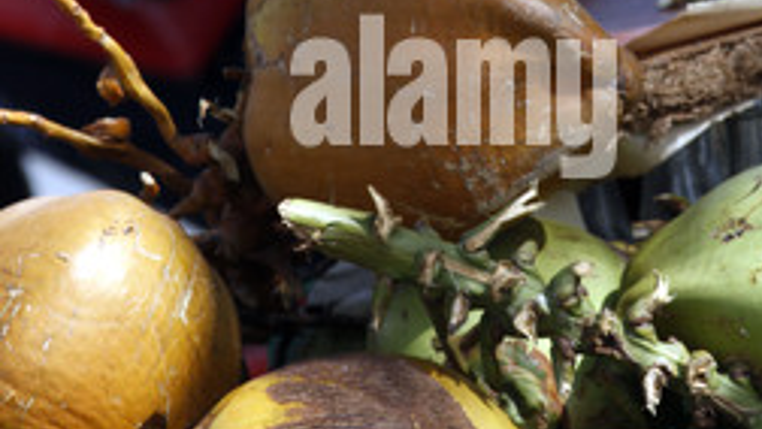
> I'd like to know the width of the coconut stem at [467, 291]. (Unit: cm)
9.1
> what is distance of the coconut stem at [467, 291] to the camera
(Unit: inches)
54.7
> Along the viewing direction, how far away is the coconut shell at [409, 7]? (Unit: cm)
149.9
